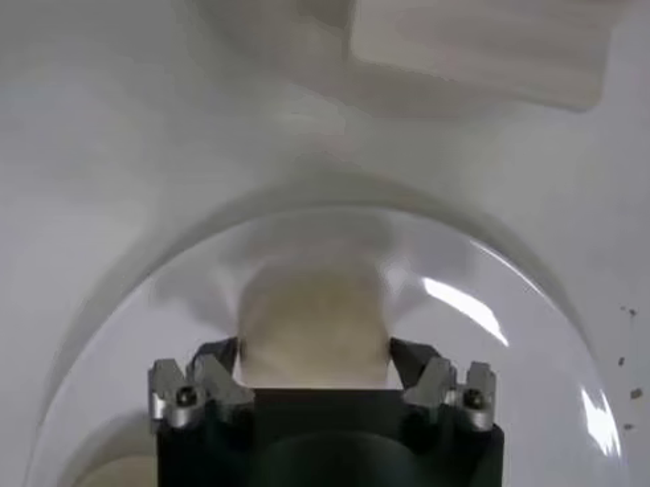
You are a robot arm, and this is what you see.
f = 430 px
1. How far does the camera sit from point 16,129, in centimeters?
approx. 22.4 cm
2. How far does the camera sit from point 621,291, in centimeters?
approx. 27.9 cm
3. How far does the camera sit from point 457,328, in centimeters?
approx. 25.5 cm
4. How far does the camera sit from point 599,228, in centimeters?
approx. 27.9 cm
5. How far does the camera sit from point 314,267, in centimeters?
approx. 23.9 cm
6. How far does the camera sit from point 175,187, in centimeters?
approx. 23.6 cm
